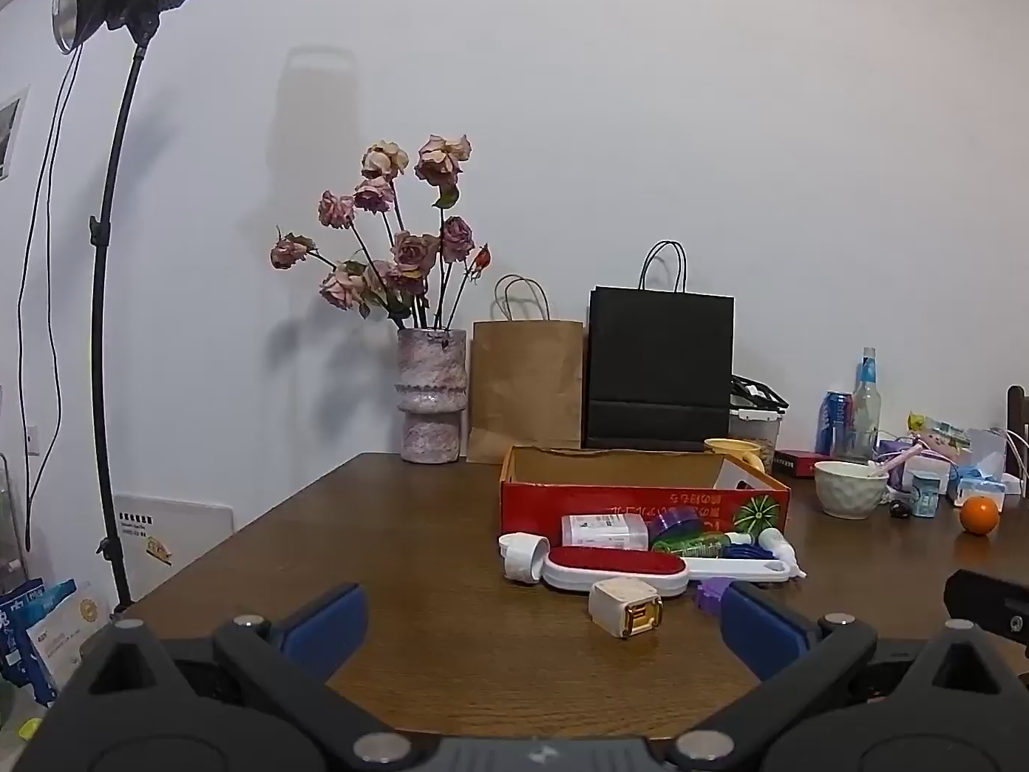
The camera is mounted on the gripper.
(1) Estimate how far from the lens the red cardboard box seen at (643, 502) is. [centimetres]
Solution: 58.6 cm
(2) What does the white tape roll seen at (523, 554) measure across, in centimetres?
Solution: 4.1 cm
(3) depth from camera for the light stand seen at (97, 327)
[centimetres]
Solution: 70.8 cm
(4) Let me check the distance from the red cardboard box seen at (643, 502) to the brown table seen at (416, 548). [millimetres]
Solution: 248 mm
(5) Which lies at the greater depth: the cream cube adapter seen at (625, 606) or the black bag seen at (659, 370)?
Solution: The black bag
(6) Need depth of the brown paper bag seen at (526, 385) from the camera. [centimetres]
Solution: 99.2 cm
